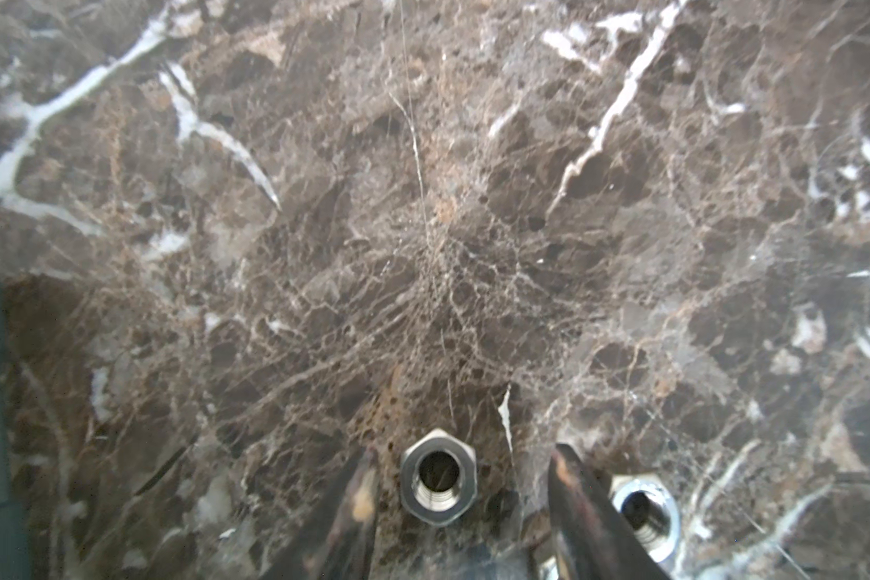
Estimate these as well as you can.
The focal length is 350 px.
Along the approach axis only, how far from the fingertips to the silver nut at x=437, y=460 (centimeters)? 0.9 centimeters
